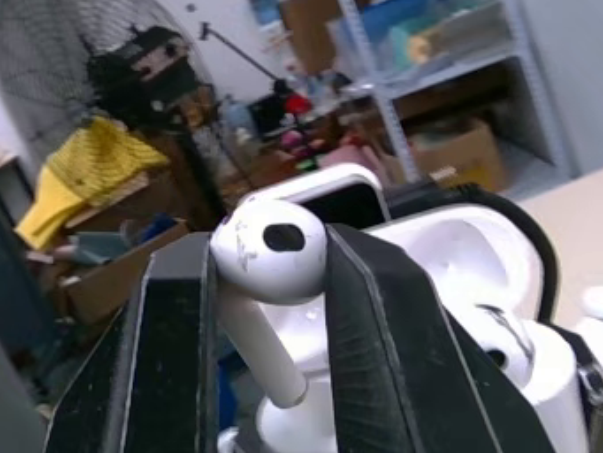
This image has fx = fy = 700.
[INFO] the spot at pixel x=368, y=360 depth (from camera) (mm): 76
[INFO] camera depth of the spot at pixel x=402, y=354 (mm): 71
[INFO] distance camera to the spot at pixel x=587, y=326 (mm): 460
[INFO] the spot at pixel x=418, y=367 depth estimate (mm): 70
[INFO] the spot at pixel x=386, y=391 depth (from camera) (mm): 70
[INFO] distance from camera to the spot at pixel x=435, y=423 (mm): 65
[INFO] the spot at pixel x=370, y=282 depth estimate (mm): 80
